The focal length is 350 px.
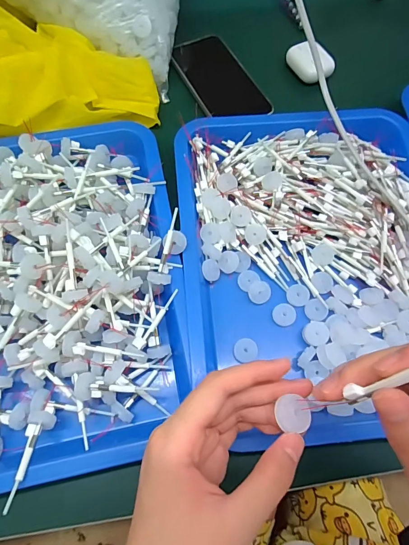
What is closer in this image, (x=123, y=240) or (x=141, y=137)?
(x=123, y=240)

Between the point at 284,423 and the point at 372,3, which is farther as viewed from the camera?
the point at 372,3

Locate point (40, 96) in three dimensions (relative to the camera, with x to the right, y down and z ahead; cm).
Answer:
(-17.5, -18.9, 37.6)

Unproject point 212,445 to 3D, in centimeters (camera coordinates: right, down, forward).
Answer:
(0.5, 10.2, 20.6)

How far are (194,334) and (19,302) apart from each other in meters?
0.14

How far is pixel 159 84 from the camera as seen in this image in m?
0.43

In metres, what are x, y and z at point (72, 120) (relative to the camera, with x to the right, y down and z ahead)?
(-0.150, -0.173, 0.399)

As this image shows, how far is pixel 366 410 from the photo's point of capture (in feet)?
0.94

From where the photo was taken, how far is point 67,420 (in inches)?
11.73

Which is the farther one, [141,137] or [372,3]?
[372,3]

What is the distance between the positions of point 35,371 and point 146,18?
389mm

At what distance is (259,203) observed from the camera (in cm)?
35.9

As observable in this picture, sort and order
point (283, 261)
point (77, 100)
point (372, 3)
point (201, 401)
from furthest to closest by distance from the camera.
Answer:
point (372, 3) → point (77, 100) → point (283, 261) → point (201, 401)

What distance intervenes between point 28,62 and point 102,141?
0.10 metres

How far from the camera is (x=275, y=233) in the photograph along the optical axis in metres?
0.35

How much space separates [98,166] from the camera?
0.36 metres

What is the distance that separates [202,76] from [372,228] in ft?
1.38

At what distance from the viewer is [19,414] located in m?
0.29

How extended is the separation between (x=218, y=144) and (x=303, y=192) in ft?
0.35

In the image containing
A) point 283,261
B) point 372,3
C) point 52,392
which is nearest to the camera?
point 52,392

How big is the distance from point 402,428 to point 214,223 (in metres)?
0.24

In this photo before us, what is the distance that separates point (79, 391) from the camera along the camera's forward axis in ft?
0.91

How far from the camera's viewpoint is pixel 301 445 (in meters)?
0.19
